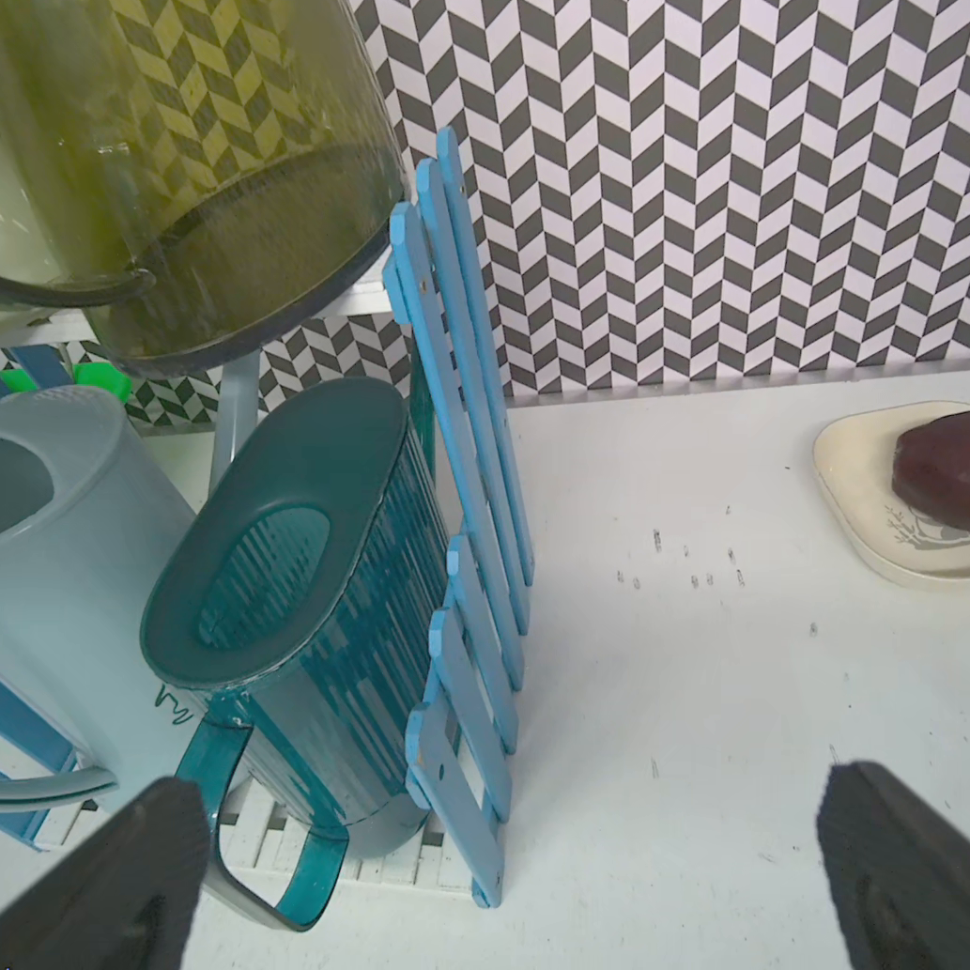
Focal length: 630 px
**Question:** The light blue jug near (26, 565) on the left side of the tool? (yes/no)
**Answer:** Yes

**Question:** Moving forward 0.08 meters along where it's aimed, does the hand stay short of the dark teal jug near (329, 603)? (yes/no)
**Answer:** Yes

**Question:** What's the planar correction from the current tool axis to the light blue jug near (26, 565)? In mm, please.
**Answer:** You'd move 163 millimeters left and 66 millimeters down.

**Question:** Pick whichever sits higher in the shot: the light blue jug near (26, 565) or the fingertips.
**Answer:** In the shot, the light blue jug near (26, 565) appears higher than the fingertips.

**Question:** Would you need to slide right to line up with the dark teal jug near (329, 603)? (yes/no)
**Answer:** No

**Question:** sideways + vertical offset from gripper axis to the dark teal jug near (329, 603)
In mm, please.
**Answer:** The gripper should go 45 millimeters left and 74 millimeters down.

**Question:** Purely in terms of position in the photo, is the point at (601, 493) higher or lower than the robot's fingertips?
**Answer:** In the photo, the point at (601, 493) appears higher than the robot's fingertips.

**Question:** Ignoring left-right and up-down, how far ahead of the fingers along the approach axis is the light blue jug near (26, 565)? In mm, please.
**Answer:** Around 129 millimeters forward.

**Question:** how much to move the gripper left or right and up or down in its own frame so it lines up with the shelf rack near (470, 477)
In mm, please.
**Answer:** To line the gripper up with the shelf rack near (470, 477) in its own frame, it should move 9 millimeters right and 66 millimeters down.

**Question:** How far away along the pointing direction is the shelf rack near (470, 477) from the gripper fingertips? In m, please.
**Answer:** 0.192 meters.

